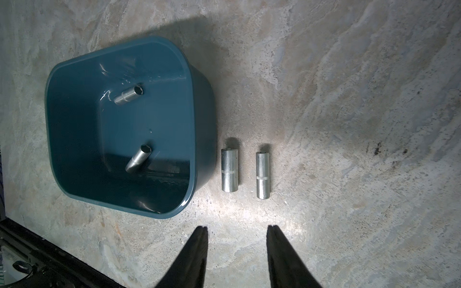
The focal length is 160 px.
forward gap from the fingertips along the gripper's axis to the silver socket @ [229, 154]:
9.2 cm
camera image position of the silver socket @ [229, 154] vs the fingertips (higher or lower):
higher
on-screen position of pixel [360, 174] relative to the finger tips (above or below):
above
